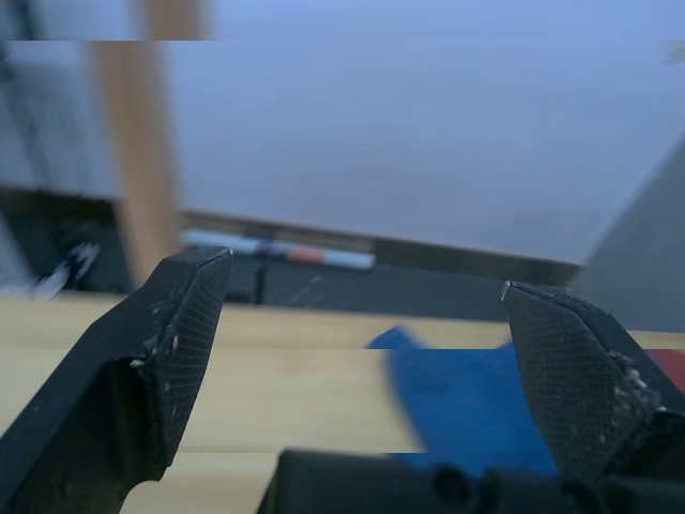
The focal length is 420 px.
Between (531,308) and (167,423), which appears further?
(531,308)

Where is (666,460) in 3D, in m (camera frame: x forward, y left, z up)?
(0.061, -0.047, -0.030)

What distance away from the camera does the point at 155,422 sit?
0.214 feet

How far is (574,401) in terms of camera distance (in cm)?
7.5

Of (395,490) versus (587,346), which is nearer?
(395,490)

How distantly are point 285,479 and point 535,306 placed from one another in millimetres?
66

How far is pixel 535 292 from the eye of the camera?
0.305ft

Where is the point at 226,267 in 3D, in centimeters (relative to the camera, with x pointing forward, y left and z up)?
(9.7, 2.7, -0.3)

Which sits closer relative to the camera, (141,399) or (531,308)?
(141,399)

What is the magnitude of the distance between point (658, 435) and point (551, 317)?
2.8 centimetres

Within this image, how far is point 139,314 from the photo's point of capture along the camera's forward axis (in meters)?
0.066

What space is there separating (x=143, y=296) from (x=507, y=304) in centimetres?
8.3

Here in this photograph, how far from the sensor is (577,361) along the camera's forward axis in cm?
7.5

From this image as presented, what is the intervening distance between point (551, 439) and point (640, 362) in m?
0.027

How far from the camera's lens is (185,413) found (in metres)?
0.076

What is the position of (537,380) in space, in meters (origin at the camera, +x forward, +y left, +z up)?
(0.090, -0.042, -0.027)

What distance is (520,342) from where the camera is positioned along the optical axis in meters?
0.099

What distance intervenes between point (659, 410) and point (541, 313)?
0.032m

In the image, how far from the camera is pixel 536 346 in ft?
0.297

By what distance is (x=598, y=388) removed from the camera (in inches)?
2.72
